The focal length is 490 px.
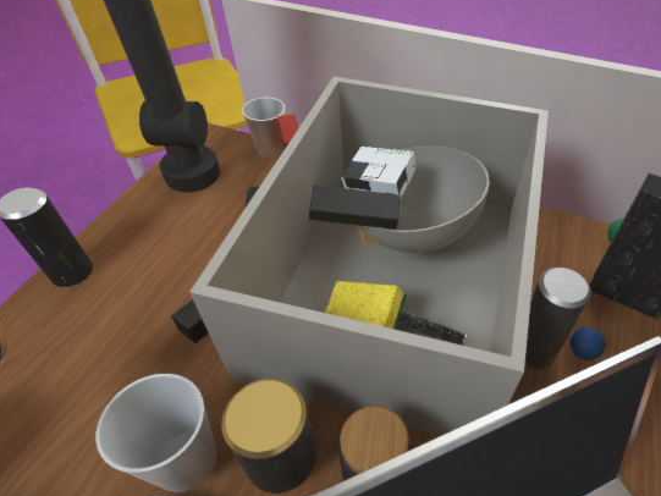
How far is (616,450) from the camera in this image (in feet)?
1.365

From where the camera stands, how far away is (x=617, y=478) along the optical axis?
45.1 centimetres

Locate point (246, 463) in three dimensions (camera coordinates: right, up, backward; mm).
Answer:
(-72, -189, -431)

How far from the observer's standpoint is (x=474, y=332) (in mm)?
595

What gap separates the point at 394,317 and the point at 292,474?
19.7cm

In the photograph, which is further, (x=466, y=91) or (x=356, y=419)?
(x=466, y=91)

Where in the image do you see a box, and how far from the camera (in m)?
[380,170], 0.624 m

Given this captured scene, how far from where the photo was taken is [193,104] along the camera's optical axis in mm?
745

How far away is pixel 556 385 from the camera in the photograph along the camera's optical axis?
33.8cm

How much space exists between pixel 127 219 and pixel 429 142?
46.8 centimetres

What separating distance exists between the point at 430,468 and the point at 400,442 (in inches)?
3.46

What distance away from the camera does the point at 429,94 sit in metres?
0.664

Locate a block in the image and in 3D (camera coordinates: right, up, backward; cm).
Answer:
(354,207), at (3.1, 4.8, -57.8)

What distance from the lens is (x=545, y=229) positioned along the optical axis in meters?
0.712

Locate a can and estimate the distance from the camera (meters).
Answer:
[44,236], 0.629 meters

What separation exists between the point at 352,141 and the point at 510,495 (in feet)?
1.778

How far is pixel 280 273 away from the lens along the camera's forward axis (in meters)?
0.631

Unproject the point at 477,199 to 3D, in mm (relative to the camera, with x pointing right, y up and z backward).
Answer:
(200, 66, -644)
